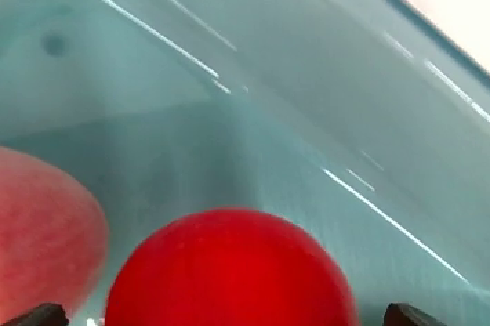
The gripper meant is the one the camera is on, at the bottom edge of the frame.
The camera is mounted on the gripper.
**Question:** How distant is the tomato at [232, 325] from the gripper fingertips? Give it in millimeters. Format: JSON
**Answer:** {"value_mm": 5}

